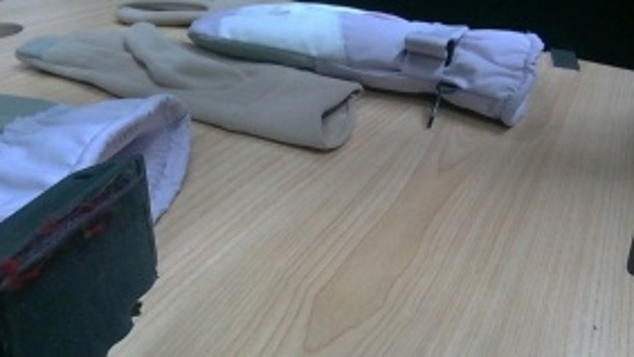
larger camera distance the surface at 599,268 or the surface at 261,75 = the surface at 261,75
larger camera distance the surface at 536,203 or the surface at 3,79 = the surface at 3,79
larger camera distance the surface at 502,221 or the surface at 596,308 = the surface at 502,221
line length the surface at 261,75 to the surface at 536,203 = 7.2 inches
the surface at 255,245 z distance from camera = 7.7 inches
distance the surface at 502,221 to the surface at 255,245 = 4.3 inches
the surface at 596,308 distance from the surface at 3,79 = 14.2 inches
